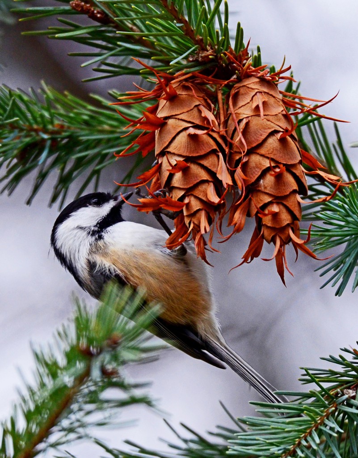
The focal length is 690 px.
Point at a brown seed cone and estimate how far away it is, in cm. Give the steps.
Position in the image: (265, 168)
Opposite edges: (252, 76), (283, 282)
Span in the image = √((283 - 252)² + (282 - 76)²) = 208 px
True span ≈ 8.4 cm
Distance = focal length · true span / span in the image = 690 · 8.4 / 208 = 27.9 cm
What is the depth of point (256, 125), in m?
0.280
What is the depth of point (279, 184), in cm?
27.6
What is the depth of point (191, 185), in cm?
27.8
